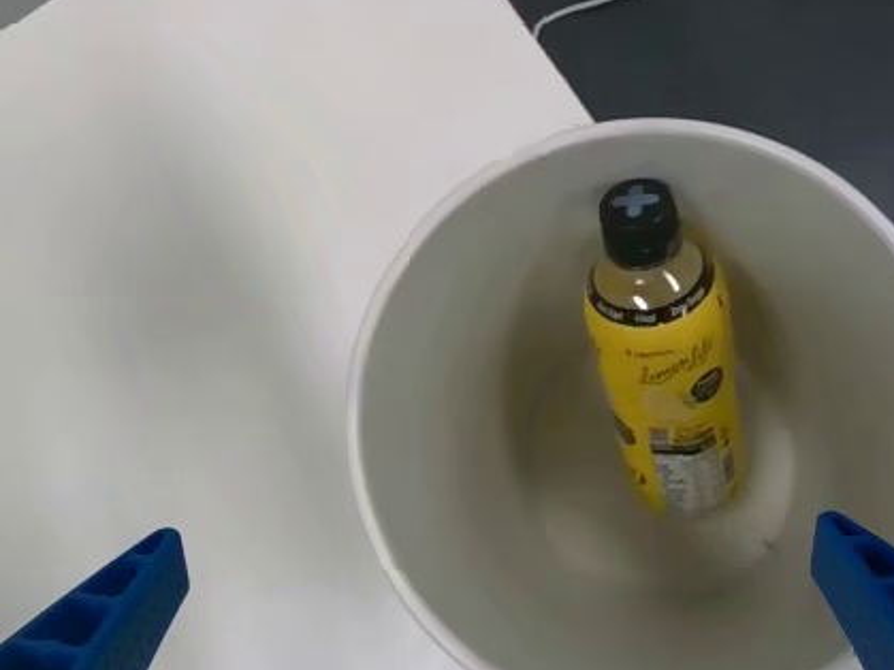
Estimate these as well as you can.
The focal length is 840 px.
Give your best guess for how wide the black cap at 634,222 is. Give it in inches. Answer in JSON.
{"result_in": 1.1}
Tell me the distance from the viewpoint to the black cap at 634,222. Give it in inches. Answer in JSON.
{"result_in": 12.9}
